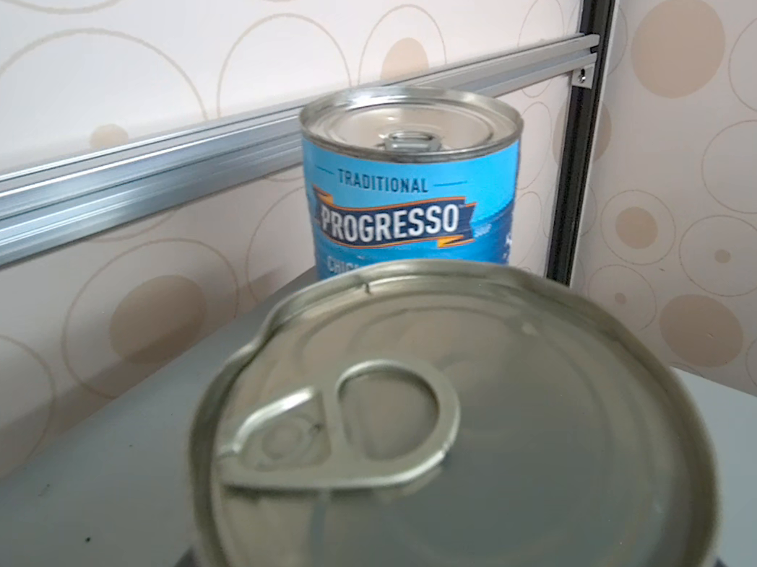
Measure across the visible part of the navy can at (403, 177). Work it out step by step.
True span ~ 7.4 cm
Edges: (306, 185), (517, 169)
Span in the image = sqrt((517 - 306)**2 + (185 - 169)**2) = 212 px
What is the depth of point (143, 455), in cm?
18.9
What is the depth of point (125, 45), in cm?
24.7
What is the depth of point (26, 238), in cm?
21.6
